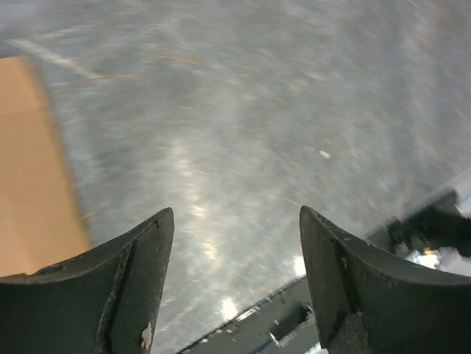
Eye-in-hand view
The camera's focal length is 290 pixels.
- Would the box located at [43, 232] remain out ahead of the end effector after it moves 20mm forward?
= Yes
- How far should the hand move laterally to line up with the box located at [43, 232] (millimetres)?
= left: 161
